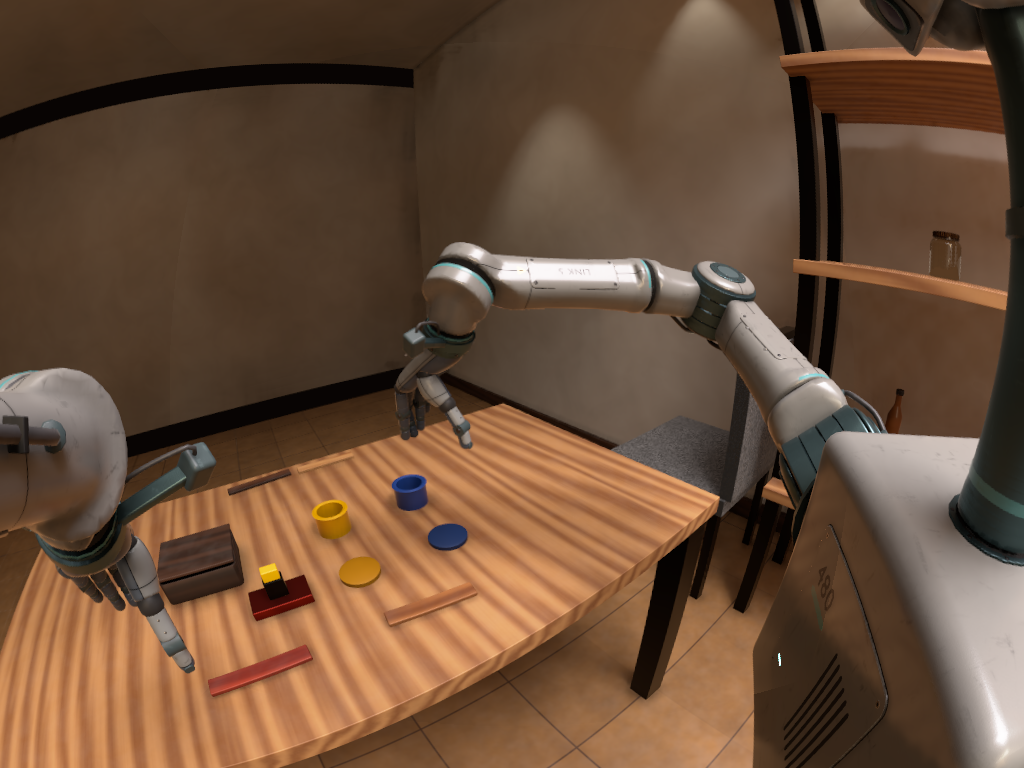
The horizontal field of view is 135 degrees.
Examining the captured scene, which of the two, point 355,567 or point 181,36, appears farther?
point 181,36

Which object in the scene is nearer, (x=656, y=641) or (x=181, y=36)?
(x=656, y=641)

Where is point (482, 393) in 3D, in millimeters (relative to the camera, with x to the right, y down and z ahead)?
(-245, 79, 3620)

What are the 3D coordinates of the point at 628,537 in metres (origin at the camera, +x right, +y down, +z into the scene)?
(0.215, 0.284, 0.752)

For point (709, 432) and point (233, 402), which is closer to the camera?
point (709, 432)

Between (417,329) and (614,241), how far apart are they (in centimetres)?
200.7

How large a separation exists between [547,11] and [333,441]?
129.19 inches

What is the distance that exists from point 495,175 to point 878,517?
123.29 inches

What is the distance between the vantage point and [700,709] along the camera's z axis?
3.165 ft

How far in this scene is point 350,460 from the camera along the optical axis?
109.7 centimetres

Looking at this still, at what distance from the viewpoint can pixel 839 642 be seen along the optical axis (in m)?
0.16

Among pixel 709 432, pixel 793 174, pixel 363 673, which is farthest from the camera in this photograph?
pixel 709 432

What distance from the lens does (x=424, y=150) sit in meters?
3.59

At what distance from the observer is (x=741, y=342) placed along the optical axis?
44.6 cm

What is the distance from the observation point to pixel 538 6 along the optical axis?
2.06 m

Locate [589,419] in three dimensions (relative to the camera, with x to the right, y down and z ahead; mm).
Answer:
(482, 221, 2678)

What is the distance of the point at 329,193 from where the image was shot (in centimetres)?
383.6

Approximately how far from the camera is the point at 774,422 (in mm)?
369

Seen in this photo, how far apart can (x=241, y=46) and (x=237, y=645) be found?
3.89 m

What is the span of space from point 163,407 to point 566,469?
4.16m

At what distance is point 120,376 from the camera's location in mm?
2938

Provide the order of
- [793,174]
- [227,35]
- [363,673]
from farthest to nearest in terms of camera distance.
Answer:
1. [227,35]
2. [793,174]
3. [363,673]

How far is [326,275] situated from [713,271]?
423.9 centimetres
